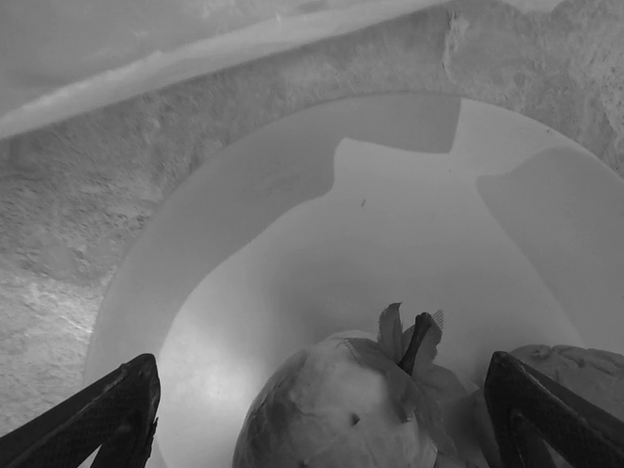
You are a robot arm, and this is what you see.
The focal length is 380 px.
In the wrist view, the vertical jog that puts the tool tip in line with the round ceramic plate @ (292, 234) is 0.7 cm up.
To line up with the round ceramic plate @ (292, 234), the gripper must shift left.
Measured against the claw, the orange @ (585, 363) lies right.
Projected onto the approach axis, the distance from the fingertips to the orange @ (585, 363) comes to 2.2 cm.
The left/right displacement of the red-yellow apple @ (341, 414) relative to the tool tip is 0.4 cm to the right.
